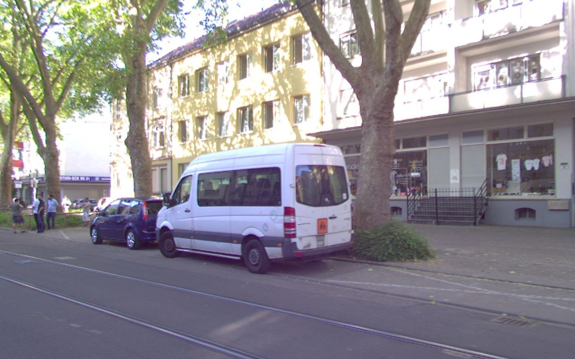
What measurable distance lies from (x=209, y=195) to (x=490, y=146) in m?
13.5

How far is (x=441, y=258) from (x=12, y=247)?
575 inches

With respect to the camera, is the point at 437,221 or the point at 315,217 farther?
the point at 437,221

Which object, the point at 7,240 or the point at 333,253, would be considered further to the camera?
the point at 7,240

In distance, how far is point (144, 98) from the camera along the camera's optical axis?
19004mm

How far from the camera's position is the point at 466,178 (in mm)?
19506

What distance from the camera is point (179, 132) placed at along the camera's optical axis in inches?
1464

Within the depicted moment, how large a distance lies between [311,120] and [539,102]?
12393mm

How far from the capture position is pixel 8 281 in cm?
878

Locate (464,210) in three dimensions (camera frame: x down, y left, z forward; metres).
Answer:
(1.28, -7.53, 18.62)

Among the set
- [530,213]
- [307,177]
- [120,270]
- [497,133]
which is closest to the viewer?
[307,177]

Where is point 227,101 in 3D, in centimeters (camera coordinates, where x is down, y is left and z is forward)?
(-540, 424, 3218)

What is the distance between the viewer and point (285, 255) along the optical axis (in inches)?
330

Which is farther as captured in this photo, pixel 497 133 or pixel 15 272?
pixel 497 133

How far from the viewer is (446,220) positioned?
18.6m

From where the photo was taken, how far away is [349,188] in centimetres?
955

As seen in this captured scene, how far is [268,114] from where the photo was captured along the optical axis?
30081 millimetres

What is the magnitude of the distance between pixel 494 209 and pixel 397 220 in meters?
9.23

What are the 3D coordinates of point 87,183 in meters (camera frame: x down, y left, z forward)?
(0.47, 25.06, 56.99)

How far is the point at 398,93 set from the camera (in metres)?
10.5

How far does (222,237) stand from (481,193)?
13.5 metres

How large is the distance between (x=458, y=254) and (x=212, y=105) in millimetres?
25676

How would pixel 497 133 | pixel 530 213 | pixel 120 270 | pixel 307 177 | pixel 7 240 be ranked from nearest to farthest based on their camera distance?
pixel 307 177
pixel 120 270
pixel 530 213
pixel 7 240
pixel 497 133
